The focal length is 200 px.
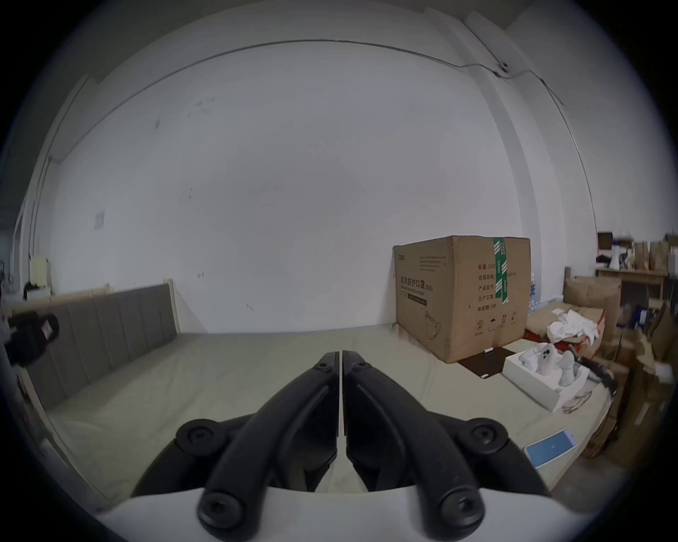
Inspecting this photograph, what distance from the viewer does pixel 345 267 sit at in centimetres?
120.8

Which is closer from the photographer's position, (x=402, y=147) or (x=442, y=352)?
(x=442, y=352)

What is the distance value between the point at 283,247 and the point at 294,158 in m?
0.580

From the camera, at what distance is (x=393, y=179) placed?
1209mm

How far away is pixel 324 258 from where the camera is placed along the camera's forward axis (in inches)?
46.93

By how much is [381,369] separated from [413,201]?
1049 millimetres

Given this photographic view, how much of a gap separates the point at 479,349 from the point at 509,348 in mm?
171

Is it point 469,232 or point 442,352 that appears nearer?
point 442,352

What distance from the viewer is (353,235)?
3.949 ft

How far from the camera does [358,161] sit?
1.182 m

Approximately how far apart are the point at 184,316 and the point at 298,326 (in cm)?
83.5

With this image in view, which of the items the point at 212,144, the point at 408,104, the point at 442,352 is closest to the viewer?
the point at 442,352

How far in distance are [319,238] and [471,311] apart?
2.919 feet

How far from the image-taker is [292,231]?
3.820ft

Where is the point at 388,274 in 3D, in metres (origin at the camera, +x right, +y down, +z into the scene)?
(0.313, 0.019, 1.239)

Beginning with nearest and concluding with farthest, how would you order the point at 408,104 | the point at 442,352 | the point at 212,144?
the point at 442,352
the point at 212,144
the point at 408,104

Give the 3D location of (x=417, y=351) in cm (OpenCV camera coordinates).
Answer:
(35.0, 35.8, 80.9)

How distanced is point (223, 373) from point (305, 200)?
1.018 meters

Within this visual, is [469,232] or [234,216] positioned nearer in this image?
[234,216]

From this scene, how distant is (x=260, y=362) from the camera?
762 mm

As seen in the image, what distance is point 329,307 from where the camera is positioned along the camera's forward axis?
1209 mm

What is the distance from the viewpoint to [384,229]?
4.004 ft

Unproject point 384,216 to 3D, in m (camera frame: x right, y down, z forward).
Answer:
(0.290, -0.346, 1.216)
